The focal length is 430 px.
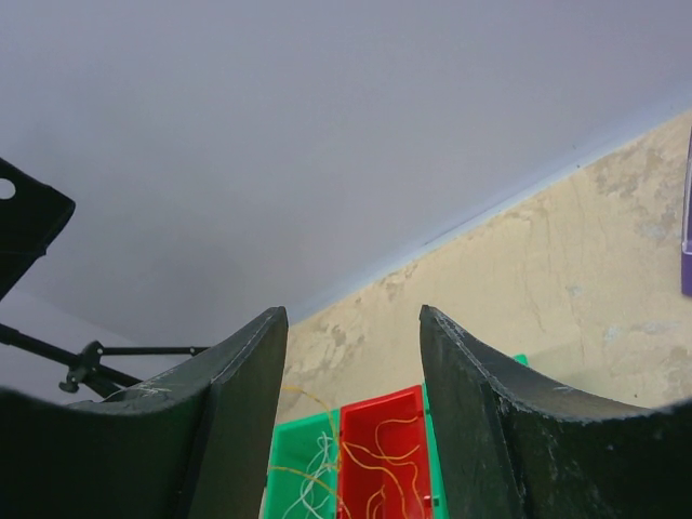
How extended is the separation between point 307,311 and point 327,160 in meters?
0.323

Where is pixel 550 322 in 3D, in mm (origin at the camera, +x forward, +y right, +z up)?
(510, 236, -68)

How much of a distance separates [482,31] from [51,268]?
0.811 m

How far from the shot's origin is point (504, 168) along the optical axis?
641mm

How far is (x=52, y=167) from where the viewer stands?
2.043ft

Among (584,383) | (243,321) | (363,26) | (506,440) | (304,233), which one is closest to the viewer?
(506,440)

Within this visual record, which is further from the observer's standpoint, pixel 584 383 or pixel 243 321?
pixel 243 321

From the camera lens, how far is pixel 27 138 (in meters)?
0.591

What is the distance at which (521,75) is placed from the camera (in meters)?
0.544

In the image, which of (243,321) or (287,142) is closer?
(287,142)

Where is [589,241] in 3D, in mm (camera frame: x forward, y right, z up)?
(534, 297, 31)

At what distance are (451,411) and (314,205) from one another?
0.607 meters

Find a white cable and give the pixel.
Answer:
[307,484]

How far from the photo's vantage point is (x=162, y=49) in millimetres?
512

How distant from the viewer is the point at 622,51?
52.5 cm

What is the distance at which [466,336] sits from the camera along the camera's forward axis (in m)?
0.111

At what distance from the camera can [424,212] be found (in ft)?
2.290

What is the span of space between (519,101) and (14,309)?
0.945 metres
